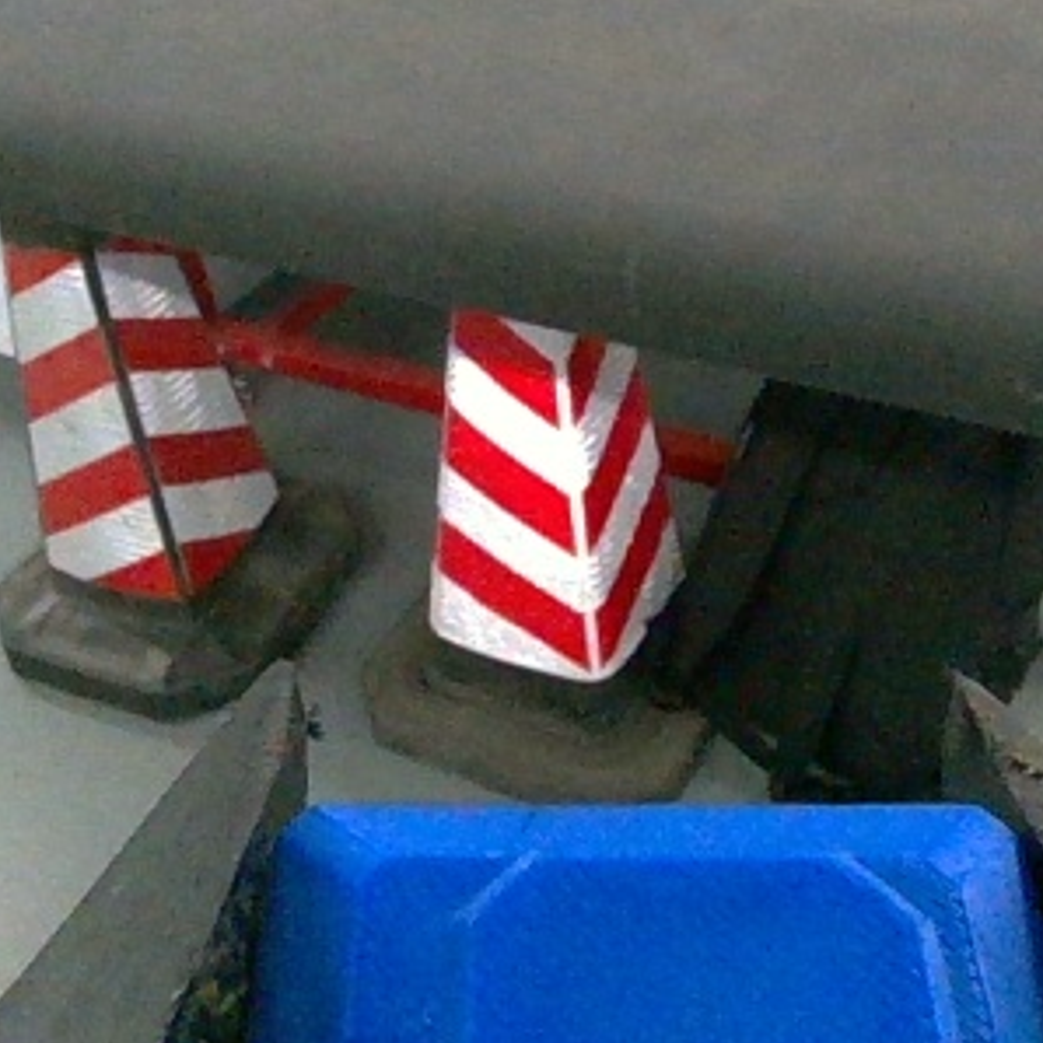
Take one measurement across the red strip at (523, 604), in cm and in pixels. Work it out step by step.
Real size ≈ 17.0 cm
Edge pixels: (439, 546), (583, 645)
Size in the image = √((583 - 439)² + (645 - 546)²) = 175 px
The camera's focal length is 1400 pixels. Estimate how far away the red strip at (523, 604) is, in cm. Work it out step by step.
Distance = focal length · real size / size in the image = 1400 · 17.0 / 175 = 136.0 cm
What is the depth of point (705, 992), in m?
0.067
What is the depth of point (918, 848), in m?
0.073
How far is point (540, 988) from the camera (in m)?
0.068
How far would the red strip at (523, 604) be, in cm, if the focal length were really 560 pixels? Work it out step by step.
Distance = focal length · real size / size in the image = 560 · 17.0 / 175 = 54.4 cm
